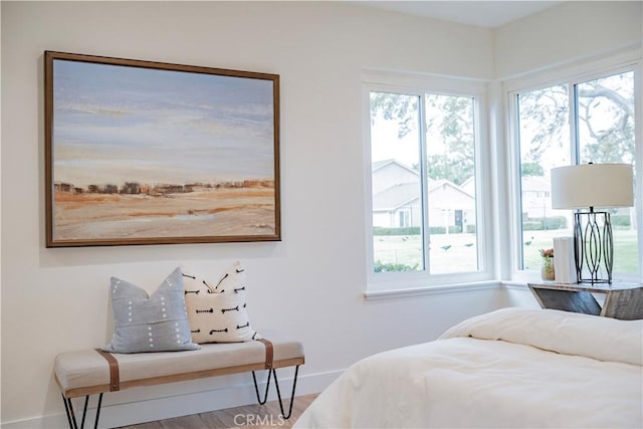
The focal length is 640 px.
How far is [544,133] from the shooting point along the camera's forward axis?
4.57m

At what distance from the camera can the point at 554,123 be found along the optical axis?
4.48 metres

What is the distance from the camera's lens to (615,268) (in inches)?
162

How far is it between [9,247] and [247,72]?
165 centimetres

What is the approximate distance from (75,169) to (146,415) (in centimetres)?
139

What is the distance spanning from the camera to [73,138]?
3.36 meters

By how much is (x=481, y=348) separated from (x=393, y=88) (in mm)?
2497

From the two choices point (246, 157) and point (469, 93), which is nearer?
point (246, 157)

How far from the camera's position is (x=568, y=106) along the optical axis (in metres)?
4.36

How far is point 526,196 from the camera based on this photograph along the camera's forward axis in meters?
4.73

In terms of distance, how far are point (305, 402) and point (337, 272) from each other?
0.84 meters

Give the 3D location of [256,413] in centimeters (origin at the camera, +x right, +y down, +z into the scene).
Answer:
(-37, 114, 365)

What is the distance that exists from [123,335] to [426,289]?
2180 millimetres

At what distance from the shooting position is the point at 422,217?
4.62m

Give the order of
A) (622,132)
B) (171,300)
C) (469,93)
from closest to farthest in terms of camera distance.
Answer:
(171,300)
(622,132)
(469,93)

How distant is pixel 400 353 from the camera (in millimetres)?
2426

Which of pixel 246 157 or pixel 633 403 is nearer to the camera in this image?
pixel 633 403

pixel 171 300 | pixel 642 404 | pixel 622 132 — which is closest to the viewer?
pixel 642 404

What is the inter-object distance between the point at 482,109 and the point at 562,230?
1127 mm

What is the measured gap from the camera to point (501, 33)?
15.7ft

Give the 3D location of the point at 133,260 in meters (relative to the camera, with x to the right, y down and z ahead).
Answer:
(-1.04, 0.26, 3.53)

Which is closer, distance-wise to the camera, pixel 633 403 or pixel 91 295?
pixel 633 403

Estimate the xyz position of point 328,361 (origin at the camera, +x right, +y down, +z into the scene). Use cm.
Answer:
(4, 95, 413)
